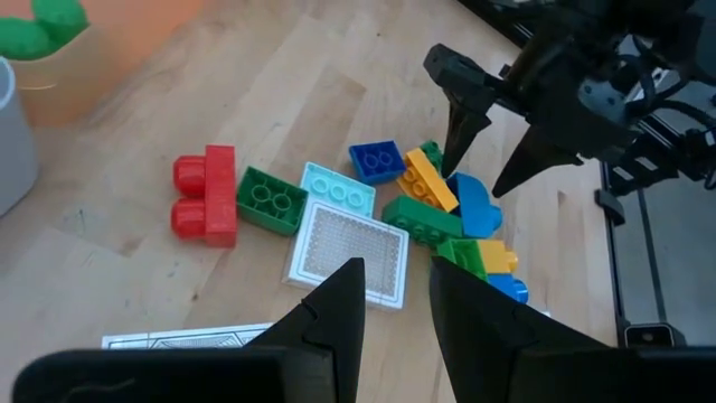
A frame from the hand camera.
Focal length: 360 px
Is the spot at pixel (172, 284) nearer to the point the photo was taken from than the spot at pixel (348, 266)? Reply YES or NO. NO.
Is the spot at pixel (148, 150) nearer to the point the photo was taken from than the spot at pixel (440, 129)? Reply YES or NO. YES.
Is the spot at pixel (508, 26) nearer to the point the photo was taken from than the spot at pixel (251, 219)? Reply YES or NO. NO.
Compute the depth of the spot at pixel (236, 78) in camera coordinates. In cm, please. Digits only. 31.1
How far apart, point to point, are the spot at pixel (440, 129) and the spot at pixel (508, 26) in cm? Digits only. 28.7
